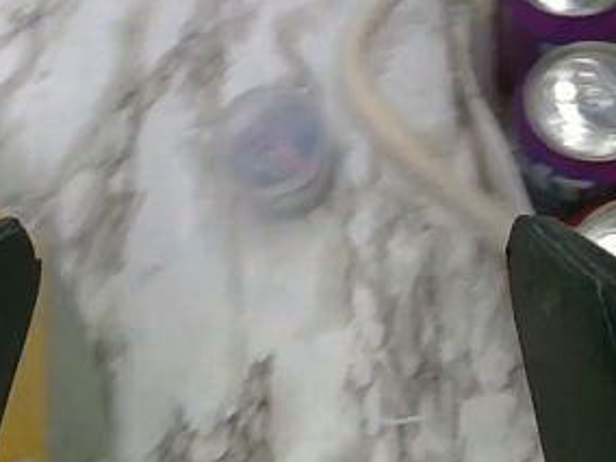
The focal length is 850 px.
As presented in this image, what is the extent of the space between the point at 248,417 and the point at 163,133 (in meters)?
0.173

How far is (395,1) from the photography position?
505mm

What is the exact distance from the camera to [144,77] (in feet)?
1.718

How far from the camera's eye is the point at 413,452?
0.441 m

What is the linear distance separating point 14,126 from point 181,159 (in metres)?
0.115

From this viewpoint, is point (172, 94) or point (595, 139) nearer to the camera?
point (595, 139)

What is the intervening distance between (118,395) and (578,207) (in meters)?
0.262

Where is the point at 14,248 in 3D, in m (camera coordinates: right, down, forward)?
(-0.048, 0.003, 0.140)

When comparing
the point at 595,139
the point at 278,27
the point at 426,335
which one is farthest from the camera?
the point at 278,27

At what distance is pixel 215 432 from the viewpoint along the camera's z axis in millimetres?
461

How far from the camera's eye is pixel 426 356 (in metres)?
0.451

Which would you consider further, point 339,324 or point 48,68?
point 48,68

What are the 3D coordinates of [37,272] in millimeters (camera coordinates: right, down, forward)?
(-48, 7, 155)

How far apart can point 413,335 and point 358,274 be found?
0.043 m

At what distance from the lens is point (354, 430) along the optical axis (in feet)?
1.473

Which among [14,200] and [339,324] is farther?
[14,200]

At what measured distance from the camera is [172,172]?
1.651 feet

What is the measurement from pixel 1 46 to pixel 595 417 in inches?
20.47

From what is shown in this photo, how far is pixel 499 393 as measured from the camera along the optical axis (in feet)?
1.447

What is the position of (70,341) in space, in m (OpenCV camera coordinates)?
(-0.108, 0.049, 0.395)

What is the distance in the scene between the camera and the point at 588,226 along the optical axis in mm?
343

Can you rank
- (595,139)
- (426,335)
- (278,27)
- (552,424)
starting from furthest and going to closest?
1. (278,27)
2. (426,335)
3. (595,139)
4. (552,424)

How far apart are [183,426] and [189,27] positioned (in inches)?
9.42
